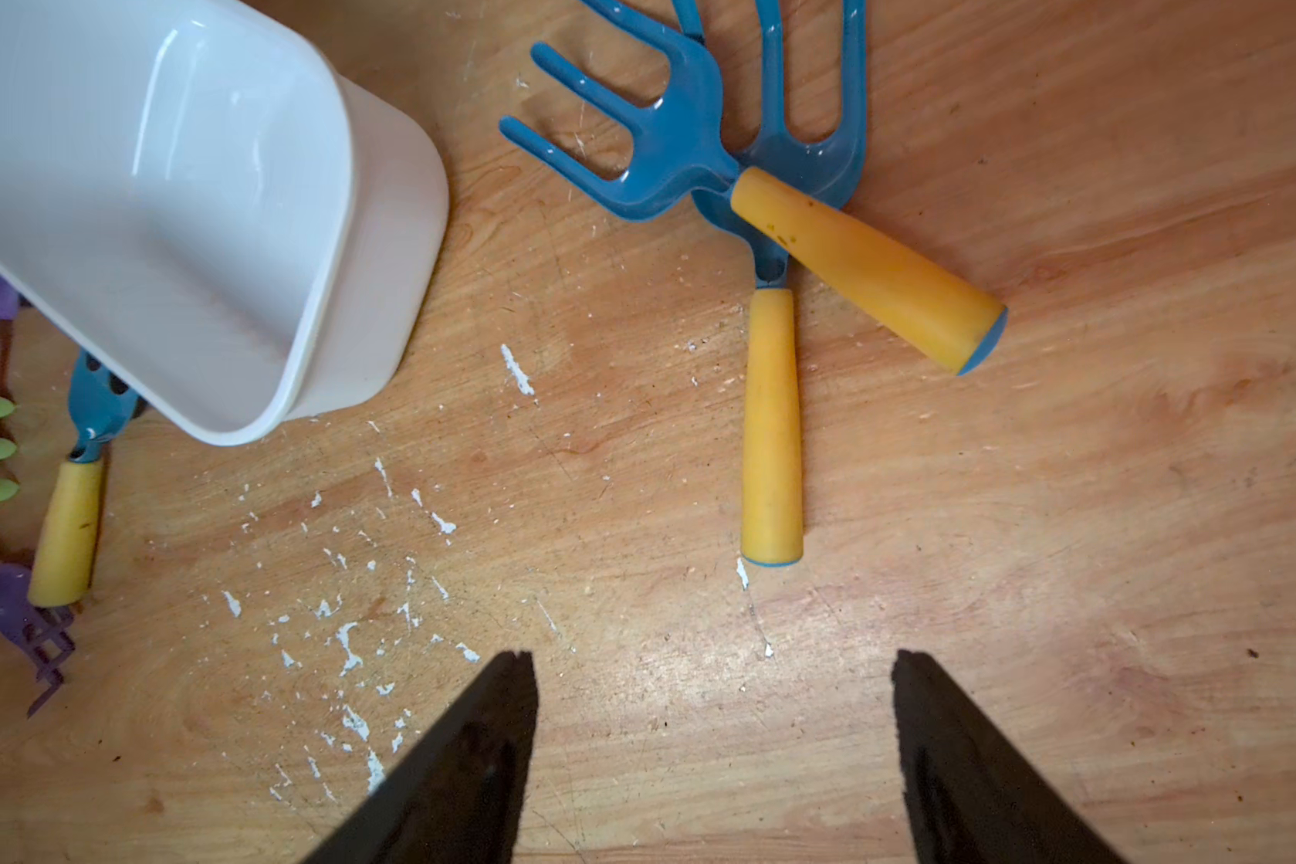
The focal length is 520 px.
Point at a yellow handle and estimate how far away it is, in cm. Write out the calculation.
Position in the image: (906, 293)
Edges: (731, 195), (992, 345)
Size in pixels = √((992 − 731)² + (345 − 195)²) = 301 px
Actual size ≈ 10.3 cm
Distance = focal length × actual size / size in pixels = 520 × 10.3 / 301 = 17.8 cm
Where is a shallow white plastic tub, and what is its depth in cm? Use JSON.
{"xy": [222, 196], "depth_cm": 30.5}
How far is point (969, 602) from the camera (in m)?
0.205
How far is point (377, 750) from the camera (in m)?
0.299
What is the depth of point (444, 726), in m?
0.075
